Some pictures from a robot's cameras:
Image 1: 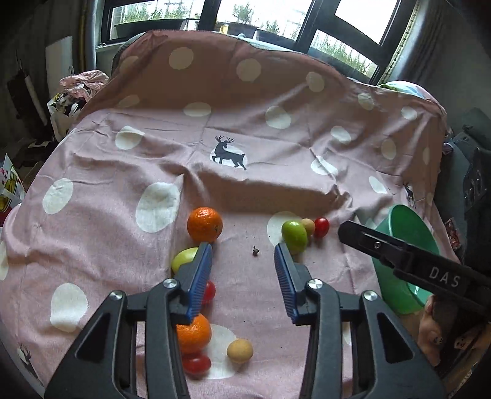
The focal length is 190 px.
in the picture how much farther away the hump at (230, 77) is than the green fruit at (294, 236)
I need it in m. 0.179
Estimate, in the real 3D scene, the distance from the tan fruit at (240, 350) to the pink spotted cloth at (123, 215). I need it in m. 0.204
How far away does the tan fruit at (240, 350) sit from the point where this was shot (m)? 0.137
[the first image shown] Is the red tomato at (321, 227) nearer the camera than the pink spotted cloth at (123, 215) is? no
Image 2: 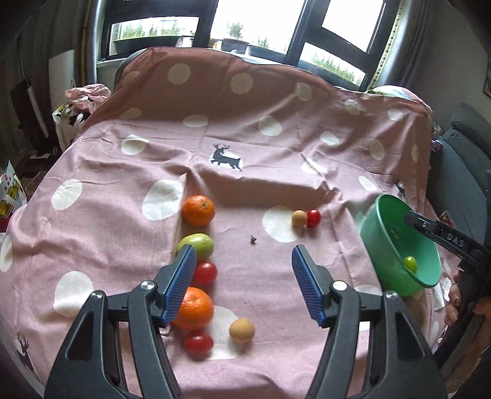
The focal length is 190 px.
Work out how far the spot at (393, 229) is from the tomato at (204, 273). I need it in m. 0.388
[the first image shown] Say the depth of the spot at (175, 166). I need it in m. 0.248
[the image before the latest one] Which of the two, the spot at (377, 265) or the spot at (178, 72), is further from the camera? spot at (178, 72)
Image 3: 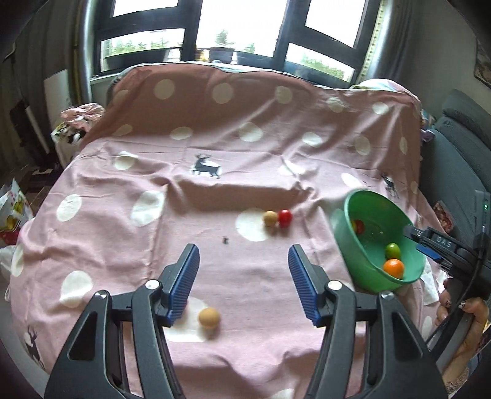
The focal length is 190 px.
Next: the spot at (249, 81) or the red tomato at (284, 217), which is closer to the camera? red tomato at (284, 217)
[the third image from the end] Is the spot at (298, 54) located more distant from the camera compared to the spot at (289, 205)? yes
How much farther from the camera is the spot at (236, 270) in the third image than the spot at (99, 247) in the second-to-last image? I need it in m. 0.071
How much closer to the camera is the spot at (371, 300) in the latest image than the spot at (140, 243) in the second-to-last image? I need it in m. 0.130
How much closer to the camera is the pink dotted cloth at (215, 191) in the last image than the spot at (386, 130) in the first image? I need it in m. 0.140
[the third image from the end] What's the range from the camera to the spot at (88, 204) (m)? 0.197
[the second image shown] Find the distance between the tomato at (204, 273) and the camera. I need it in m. 0.187
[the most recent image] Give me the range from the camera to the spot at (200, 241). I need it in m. 0.277
